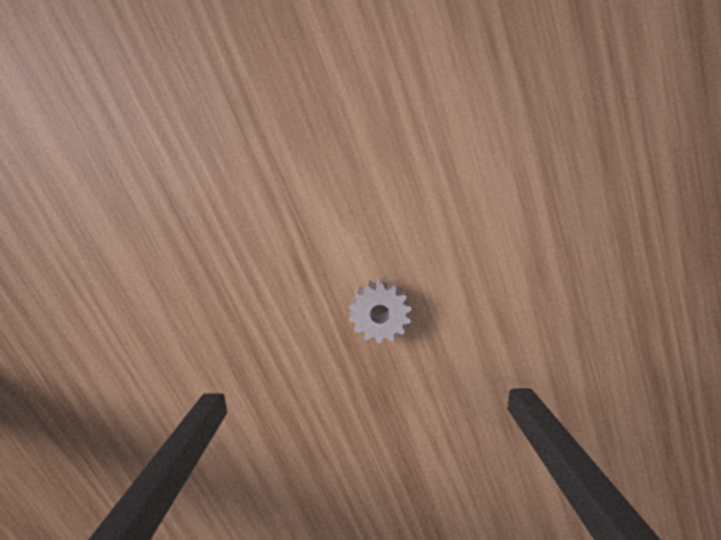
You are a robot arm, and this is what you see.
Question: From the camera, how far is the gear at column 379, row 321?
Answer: 18.7 centimeters from the camera.

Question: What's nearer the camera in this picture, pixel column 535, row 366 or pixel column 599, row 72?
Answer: The nearer one is pixel column 599, row 72.

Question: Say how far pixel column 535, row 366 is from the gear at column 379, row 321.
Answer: They're about 11.3 centimeters apart.

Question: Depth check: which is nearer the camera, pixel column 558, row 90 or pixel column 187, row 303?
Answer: Pixel column 558, row 90, it seems.

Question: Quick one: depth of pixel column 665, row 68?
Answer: 16.0 centimeters.

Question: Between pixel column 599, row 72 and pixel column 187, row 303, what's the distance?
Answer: The distance is about 28.3 centimeters.

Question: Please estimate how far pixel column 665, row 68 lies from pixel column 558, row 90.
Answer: Looks like 5.5 centimeters.

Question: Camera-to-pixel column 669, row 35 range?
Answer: Maybe 15.7 centimeters.

